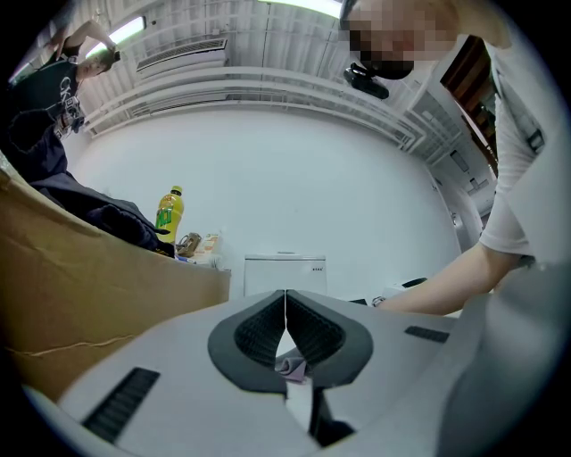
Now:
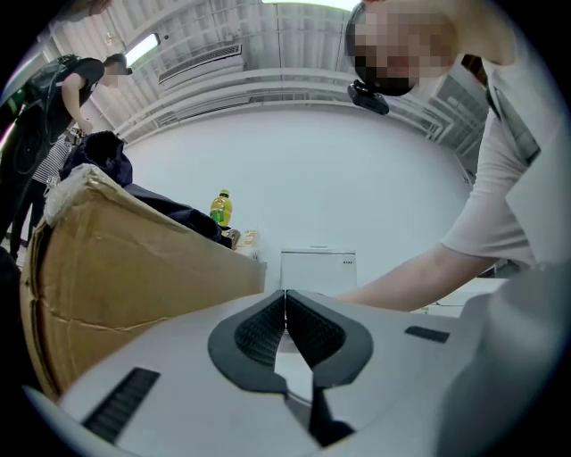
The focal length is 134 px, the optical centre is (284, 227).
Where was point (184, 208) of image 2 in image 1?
[106, 204]
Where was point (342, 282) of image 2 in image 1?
[311, 291]
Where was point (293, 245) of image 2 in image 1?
[260, 251]
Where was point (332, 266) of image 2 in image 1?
[300, 274]
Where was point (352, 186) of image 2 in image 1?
[323, 191]
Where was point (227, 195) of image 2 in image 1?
[179, 193]
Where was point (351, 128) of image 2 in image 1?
[326, 134]
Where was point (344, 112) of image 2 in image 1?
[320, 118]
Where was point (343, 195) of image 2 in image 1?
[313, 199]
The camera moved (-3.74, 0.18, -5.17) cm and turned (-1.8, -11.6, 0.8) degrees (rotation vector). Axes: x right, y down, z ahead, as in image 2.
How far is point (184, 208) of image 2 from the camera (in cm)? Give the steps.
Same point in image 1: (106, 204)
Lens distortion: too large to triangulate
Depth ≈ 17.4 cm
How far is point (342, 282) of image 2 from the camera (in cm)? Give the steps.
Same point in image 1: (311, 291)
Lens distortion: small
With the camera's turn undone = (311, 291) rotated by (1.8, 11.6, -0.8) degrees = (341, 289)
Parallax in y = 289 - 282 = 7 px, too small to triangulate
Depth ≈ 55.0 cm
